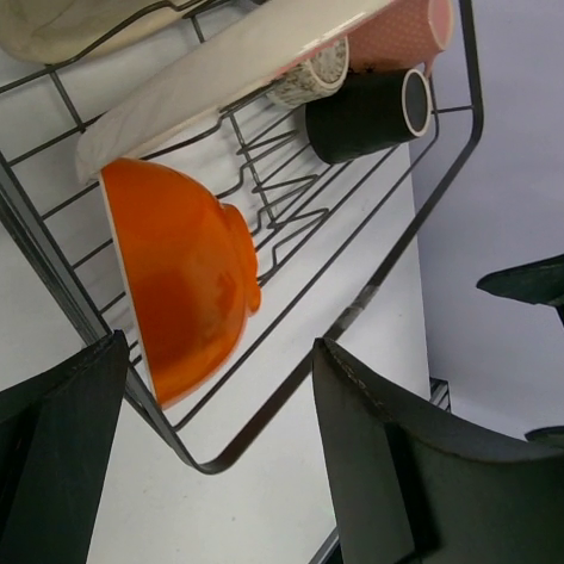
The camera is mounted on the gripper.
Would the dark cup survive a crop that discards the right half of the image? Answer: no
If a plan requires the dark cup to be right of the gripper in the camera view, is that requirement met? Answer: yes
Which edge of the photo, left or right, is the orange bowl seen at (179,280) farther from? Answer: right
